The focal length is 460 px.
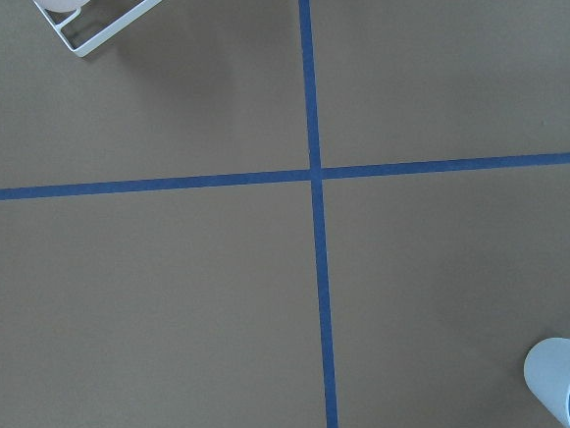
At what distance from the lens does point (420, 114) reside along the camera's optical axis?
40.9 centimetres

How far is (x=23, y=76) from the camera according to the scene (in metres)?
0.416

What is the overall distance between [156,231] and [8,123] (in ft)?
0.548

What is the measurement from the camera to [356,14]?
1.354 feet

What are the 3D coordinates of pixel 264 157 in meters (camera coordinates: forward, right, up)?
(0.410, -0.018, 0.051)

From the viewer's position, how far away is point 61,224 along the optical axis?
41.1 cm

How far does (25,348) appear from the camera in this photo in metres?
0.408

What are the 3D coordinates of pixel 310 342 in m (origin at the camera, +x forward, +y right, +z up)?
(0.404, 0.023, -0.114)

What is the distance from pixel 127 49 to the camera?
41.5 cm

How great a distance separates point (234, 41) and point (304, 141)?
11.0 cm

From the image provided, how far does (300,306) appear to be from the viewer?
40.5cm

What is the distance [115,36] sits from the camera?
416 millimetres

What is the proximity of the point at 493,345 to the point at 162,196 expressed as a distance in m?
0.323

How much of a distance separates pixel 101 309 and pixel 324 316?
199mm

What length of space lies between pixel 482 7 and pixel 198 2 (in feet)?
0.837

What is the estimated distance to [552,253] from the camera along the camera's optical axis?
1.320ft

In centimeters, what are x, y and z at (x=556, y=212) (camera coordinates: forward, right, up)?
(40.3, 24.1, 0.1)

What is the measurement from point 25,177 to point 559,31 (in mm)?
498
